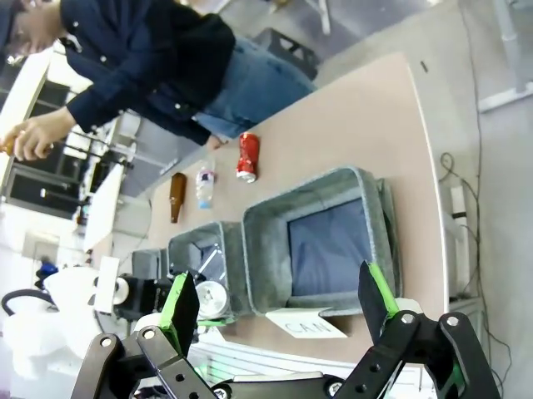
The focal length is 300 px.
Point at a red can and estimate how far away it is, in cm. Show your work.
Location: (246, 156)
Endpoints: (245, 180), (249, 133)
Size in pixels = √((249 − 245)² + (180 − 133)²) = 47 px
Actual size ≈ 13.0 cm
Depth = focal length × actual size / size in pixels = 300 × 13.0 / 47 = 83.0 cm
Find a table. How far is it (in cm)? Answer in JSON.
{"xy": [358, 133], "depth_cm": 58.4}
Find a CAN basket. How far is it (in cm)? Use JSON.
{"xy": [266, 249], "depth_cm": 64.0}
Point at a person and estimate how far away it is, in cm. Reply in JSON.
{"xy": [150, 58], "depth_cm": 62.3}
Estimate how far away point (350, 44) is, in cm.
187.0
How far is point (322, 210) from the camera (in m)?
0.600
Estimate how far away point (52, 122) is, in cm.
55.1
